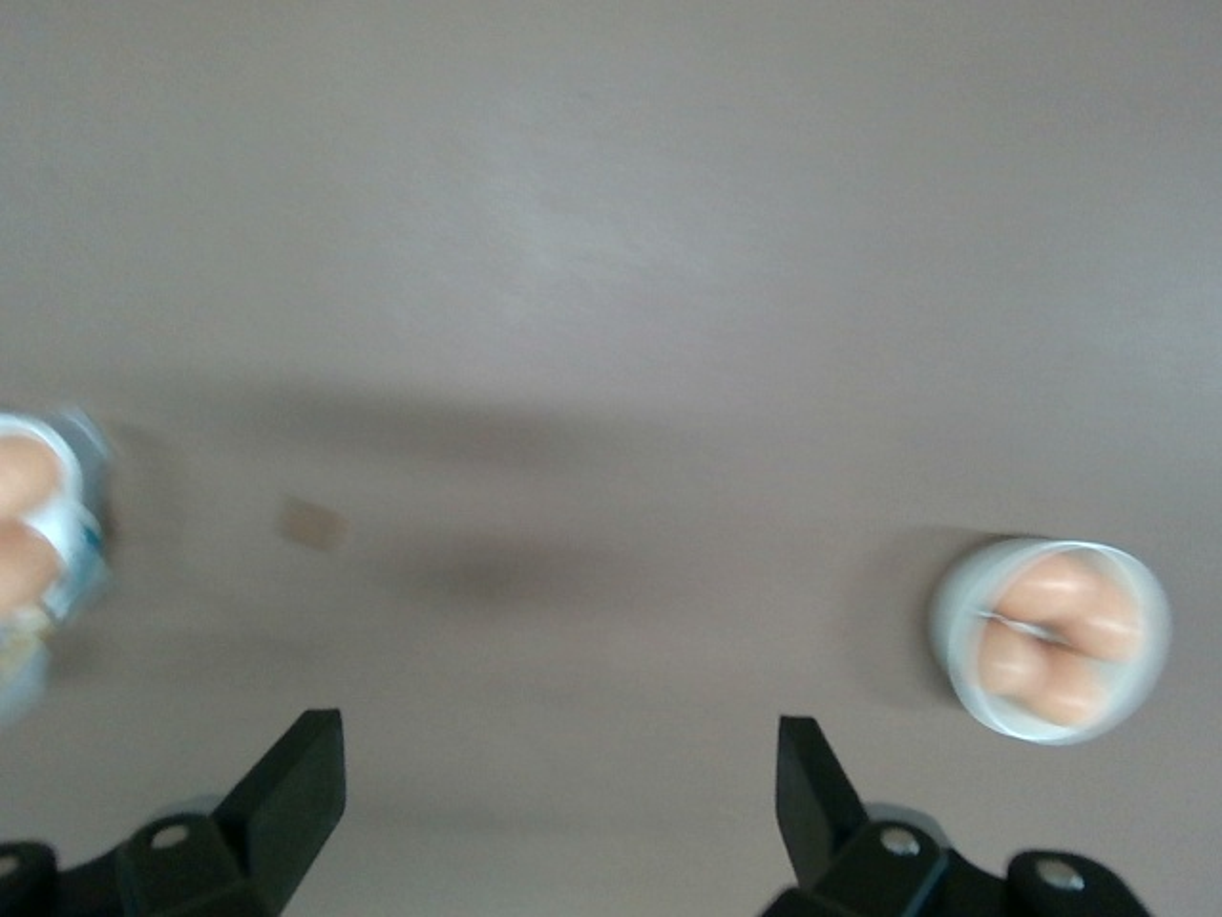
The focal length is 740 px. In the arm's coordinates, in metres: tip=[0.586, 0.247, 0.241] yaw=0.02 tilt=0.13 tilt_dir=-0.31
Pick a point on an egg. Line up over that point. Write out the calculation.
Egg: at (27, 459)
Going straight down, the gripper lands at: (537, 500)
Gap right in the image ≈ -0.233 m
Gap up in the image ≈ 0.036 m
Image right, in the arm's axes = (cos(yaw), sin(yaw)) = (cos(0.02), sin(0.02)) = (1.000, 0.020)
Image up, in the arm's axes = (-sin(yaw), cos(yaw)) = (-0.020, 1.000)
Move = gap right * image right + gap up * image up = -0.233 * (1.000, 0.020) + 0.036 * (-0.020, 1.000) = (-0.234, 0.031) m
Goal = tip + move = (0.586, 0.247) + (-0.234, 0.031) = (0.352, 0.278) m
Distance to move = sqrt((-0.234)^2 + 0.031^2) = 0.236 m
Already lined up (within 0.02 m)? 0.236 >= 0.02, so no
